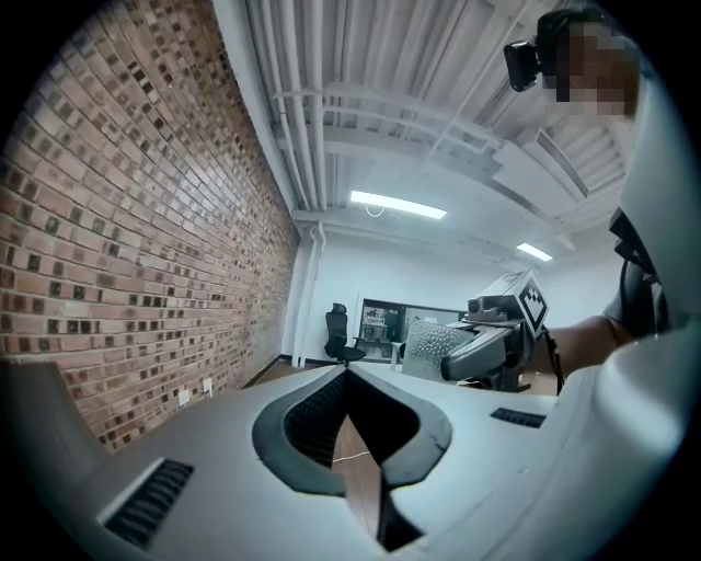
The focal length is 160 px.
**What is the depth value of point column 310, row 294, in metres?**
The depth is 2.72 m.

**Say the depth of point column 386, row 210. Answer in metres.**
That's 2.55 m.

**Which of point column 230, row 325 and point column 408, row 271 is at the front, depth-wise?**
Looks like point column 230, row 325.

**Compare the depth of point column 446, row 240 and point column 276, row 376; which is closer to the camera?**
Looks like point column 276, row 376.

